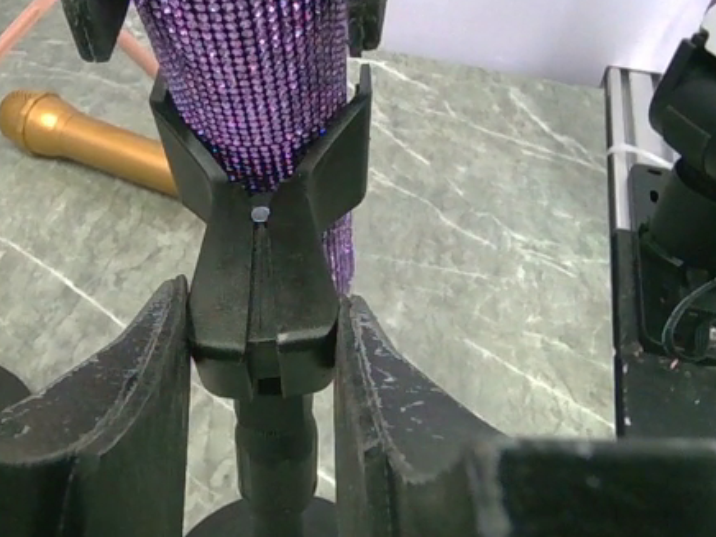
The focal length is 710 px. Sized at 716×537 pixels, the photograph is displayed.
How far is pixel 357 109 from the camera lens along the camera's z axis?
15.9 centimetres

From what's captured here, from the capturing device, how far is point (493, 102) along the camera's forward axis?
0.653m

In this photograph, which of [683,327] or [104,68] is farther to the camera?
[104,68]

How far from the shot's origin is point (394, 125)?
608 mm

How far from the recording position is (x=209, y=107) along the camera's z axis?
0.138 meters

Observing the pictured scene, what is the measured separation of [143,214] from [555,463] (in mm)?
484

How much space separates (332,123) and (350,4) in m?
0.045

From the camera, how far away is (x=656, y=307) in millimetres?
454

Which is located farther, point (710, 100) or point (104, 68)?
point (104, 68)

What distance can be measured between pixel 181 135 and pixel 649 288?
15.13 inches

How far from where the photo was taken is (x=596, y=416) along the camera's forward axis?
1.315 feet

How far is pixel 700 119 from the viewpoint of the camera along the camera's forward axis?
41.6cm

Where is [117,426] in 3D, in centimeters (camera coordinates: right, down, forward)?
(-2.7, 1.7, 7.8)

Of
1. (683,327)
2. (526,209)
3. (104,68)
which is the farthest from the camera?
(104,68)

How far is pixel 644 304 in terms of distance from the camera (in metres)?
0.455

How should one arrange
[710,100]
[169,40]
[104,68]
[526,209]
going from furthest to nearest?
[104,68]
[526,209]
[710,100]
[169,40]

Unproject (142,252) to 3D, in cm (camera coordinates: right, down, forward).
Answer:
(-14.4, -1.1, 46.1)

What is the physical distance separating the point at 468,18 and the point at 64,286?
48.9 centimetres

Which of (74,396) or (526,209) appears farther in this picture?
(526,209)

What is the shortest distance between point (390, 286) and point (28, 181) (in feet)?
0.912

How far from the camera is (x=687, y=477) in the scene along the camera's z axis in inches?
1.43

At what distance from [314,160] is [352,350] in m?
0.058

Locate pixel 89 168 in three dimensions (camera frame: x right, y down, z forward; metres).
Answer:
(-0.205, -0.076, 0.522)
